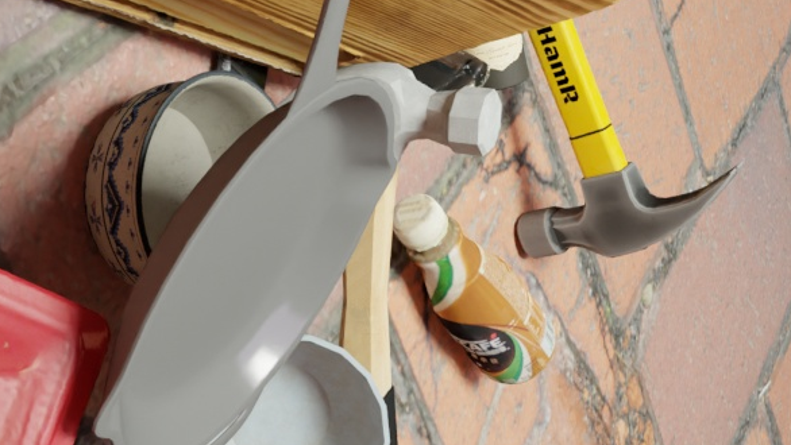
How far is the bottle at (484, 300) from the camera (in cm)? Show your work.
Endpoints: (398, 203), (540, 371)
Physical size: about 14.4 cm
Apparent size = sqrt((540 - 398)^2 + (371 - 203)^2) = 220 px
Focal length: about 1240 px
Distance = focal length * physical size / apparent size = 1240 * 14.4 / 220 = 81.2 cm
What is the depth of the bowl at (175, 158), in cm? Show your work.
Endpoints: (245, 78), (102, 257)
Physical size: about 11.3 cm
Apparent size = sqrt((245 - 102)^2 + (257 - 78)^2) = 229 px
Distance = focal length * physical size / apparent size = 1240 * 11.3 / 229 = 61.2 cm
